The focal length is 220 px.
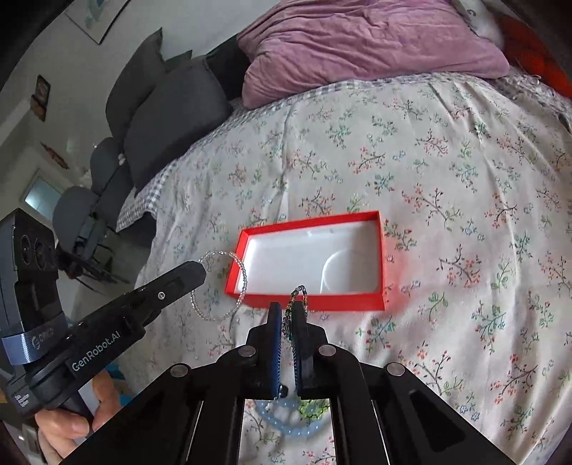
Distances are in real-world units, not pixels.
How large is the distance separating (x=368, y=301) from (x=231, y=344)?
0.637ft

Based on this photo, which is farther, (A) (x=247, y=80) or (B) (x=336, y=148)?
(A) (x=247, y=80)

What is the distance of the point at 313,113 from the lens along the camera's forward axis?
378 millimetres

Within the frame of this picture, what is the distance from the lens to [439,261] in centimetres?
20.5

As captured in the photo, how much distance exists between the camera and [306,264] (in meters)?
0.250

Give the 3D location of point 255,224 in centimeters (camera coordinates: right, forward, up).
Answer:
(-5.3, 36.1, 4.6)

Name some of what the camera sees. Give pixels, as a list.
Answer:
- dark green beaded bracelet (297, 291)
- light blue bead bracelet (282, 421)

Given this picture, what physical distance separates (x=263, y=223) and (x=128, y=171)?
1273mm

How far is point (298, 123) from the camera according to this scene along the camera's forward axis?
0.387 meters

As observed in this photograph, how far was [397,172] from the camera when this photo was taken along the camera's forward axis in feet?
0.903

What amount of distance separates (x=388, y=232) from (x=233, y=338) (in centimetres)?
24.9

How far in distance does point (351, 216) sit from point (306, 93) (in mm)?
408

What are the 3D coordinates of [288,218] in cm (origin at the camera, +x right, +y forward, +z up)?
(0.1, 33.6, 5.1)

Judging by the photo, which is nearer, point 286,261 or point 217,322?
point 286,261

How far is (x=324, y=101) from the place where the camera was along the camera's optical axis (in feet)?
1.254

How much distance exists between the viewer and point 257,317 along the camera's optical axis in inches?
11.18

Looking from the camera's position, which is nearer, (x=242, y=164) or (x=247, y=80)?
(x=242, y=164)

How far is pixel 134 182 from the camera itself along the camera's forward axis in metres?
0.809
